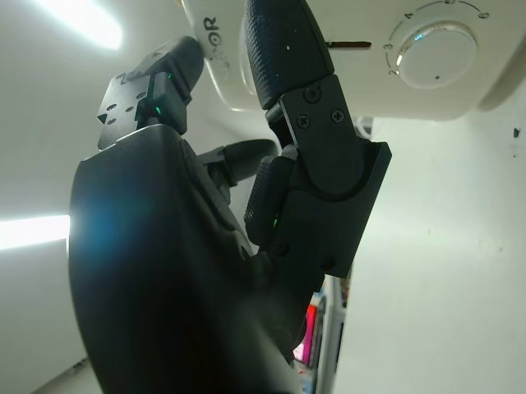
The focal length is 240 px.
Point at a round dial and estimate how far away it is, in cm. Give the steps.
Pixel: (437, 53)
Edges: (422, 29), (450, 83)
Size in the image = sqrt((450 - 422)**2 + (83 - 29)**2) = 61 px
Real size ~ 2.7 cm
Distance = focal length * real size / size in the image = 240 * 2.7 / 61 = 10.6 cm
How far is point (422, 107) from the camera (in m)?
0.140
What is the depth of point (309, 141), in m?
0.070
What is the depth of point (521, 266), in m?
0.101
